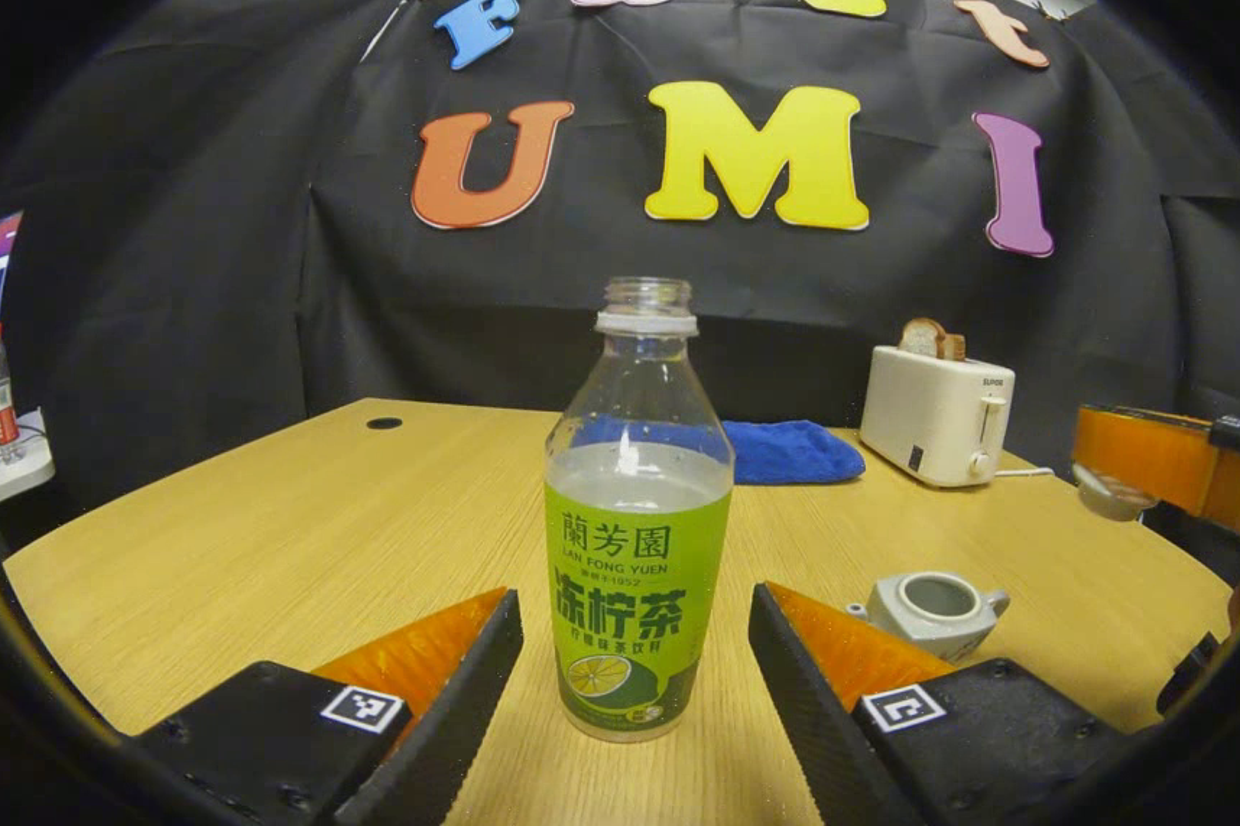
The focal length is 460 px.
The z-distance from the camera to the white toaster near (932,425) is 41.2 cm.
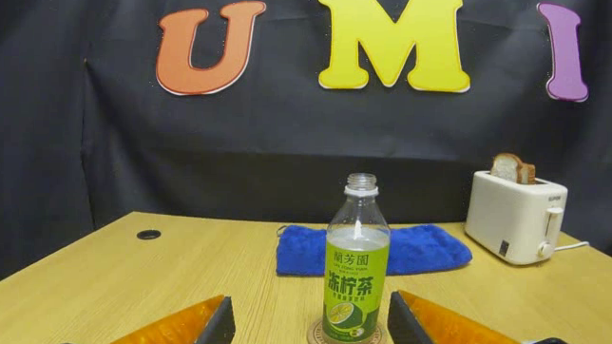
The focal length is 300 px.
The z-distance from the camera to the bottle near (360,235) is 24.4 cm.
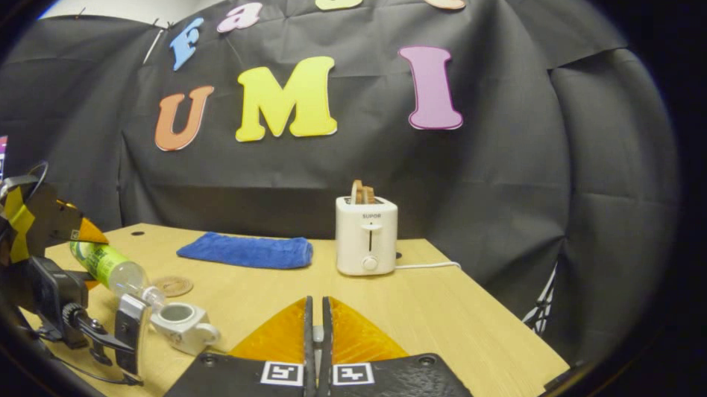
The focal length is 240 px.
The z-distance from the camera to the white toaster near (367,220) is 45.0 cm.
